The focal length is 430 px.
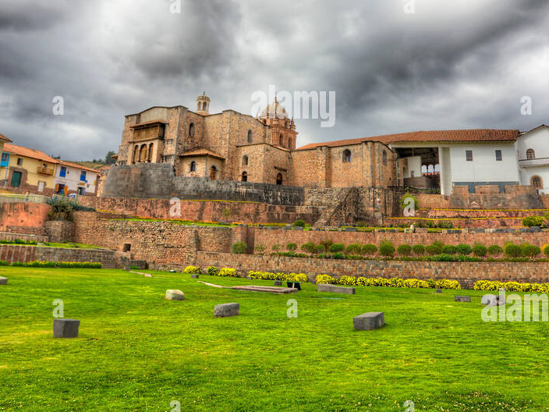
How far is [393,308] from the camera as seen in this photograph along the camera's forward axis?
44.6 feet

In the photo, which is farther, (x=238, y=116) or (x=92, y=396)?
(x=238, y=116)

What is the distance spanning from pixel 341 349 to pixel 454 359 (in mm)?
1931

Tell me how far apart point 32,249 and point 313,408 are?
21100 mm

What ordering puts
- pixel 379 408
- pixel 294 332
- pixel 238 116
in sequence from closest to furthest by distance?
1. pixel 379 408
2. pixel 294 332
3. pixel 238 116

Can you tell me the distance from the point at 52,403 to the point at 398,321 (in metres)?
8.09

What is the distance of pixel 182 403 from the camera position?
543 centimetres

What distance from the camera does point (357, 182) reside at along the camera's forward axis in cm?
4967

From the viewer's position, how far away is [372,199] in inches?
1787

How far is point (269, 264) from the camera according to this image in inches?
1035

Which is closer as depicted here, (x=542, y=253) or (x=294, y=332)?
(x=294, y=332)

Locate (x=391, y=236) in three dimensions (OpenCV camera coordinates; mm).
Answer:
(7974, 1877, 29145)

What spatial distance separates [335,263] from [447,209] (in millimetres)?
24117

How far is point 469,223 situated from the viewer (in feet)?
117

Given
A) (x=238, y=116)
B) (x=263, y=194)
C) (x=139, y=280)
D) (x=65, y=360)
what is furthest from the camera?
(x=238, y=116)

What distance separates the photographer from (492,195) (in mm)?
43491

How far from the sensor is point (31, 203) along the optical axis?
32246 mm

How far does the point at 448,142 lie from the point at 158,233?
33.2 metres

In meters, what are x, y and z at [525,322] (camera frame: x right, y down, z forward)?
(6.16, 2.79, 10.75)

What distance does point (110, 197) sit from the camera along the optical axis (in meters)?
38.5

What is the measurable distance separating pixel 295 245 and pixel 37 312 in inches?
826

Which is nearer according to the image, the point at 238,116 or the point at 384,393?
the point at 384,393

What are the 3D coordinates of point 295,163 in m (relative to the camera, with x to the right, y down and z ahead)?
(2.89, -5.75, 55.38)
